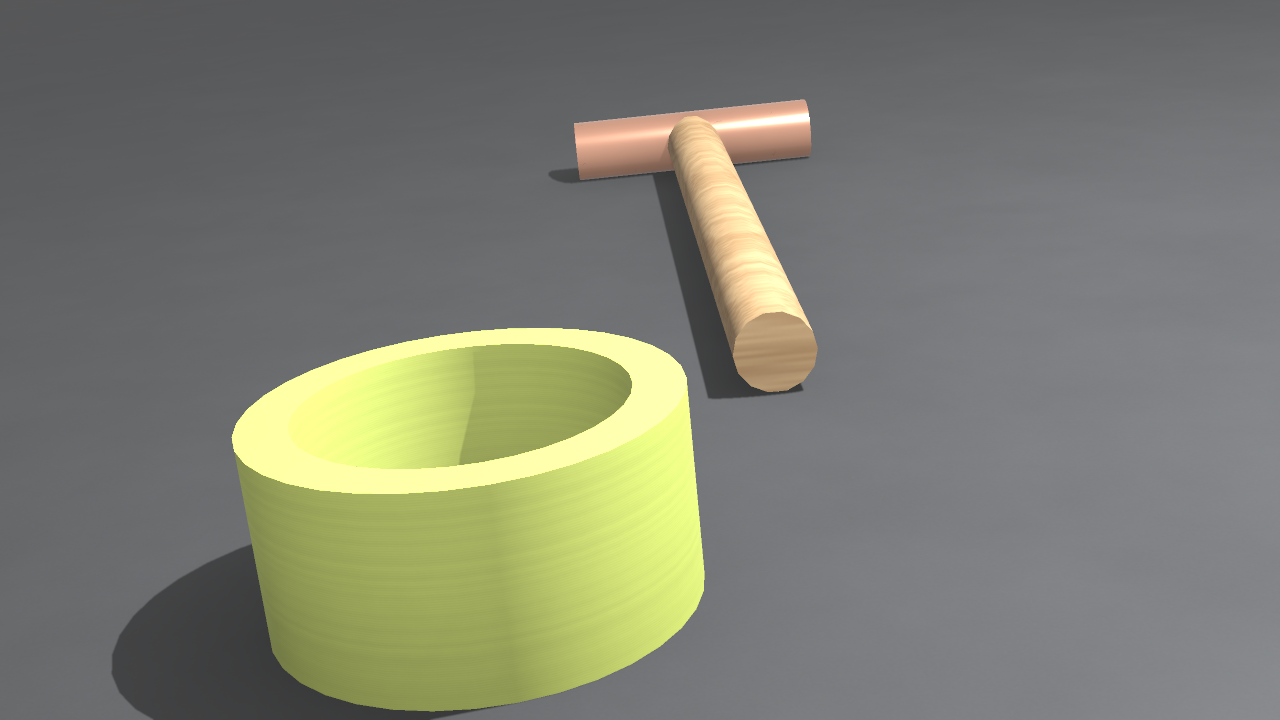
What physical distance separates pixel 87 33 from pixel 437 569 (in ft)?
4.726

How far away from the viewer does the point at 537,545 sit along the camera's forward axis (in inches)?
12.65

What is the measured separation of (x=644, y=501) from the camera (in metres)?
0.335

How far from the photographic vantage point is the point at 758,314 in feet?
1.558

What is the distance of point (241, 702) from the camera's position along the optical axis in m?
0.341

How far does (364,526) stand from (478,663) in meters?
0.036

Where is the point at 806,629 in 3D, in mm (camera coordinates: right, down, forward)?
(35, 57, 347)

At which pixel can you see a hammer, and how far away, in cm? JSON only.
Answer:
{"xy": [723, 218], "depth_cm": 58.3}

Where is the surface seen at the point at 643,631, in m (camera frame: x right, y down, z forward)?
(0.001, 0.057, 0.342)

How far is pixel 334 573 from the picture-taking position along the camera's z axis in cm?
32.6

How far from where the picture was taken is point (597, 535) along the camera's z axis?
32.8 cm

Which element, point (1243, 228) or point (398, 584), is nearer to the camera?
point (398, 584)

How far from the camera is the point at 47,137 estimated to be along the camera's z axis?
41.19 inches

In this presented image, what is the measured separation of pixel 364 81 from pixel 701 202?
0.581 meters

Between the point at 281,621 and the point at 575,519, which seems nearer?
the point at 575,519

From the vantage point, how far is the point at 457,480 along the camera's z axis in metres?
0.318

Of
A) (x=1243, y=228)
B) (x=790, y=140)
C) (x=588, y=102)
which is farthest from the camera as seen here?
(x=588, y=102)

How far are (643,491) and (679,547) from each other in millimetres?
22
